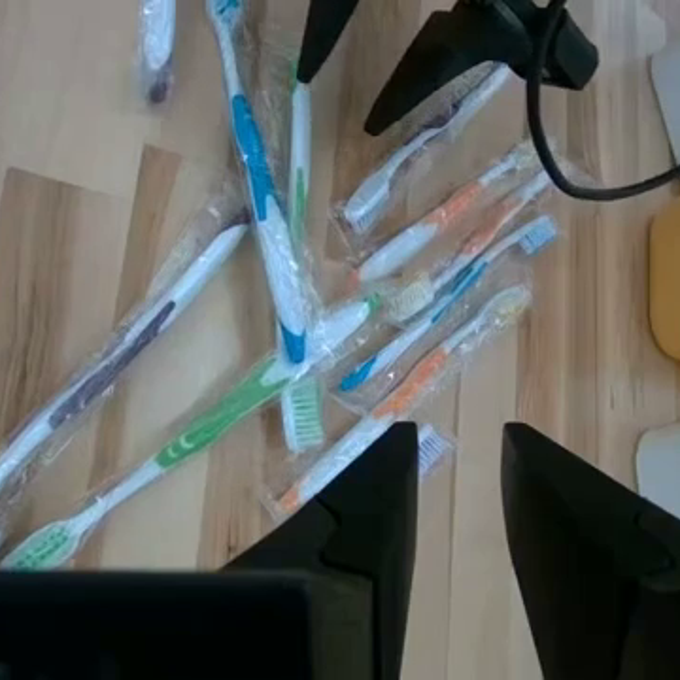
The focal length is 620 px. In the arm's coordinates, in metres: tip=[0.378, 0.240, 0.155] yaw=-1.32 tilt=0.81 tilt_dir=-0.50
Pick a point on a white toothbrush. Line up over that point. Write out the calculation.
White toothbrush: pixel (535, 235)
Where the gripper would land: (190, 456)
Error right in the picture ~ 0.194 m
Error up in the picture ~ 0.134 m
Picture right, in the arm's axes = (cos(yaw), sin(yaw)) = (cos(-1.32), sin(-1.32)) = (0.248, -0.969)
Picture up, in the arm's axes = (-sin(yaw), cos(yaw)) = (0.969, 0.248)
Move = error right * picture right + error up * picture up = 0.194 * (0.248, -0.969) + 0.134 * (0.969, 0.248) = (0.178, -0.155) m
New position = tip + move = (0.378, 0.240) + (0.178, -0.155) = (0.556, 0.085) m
Distance to move = sqrt(0.178**2 + (-0.155)**2) = 0.236 m
Already lined up (within 0.02 m)? 0.236 >= 0.02, so no
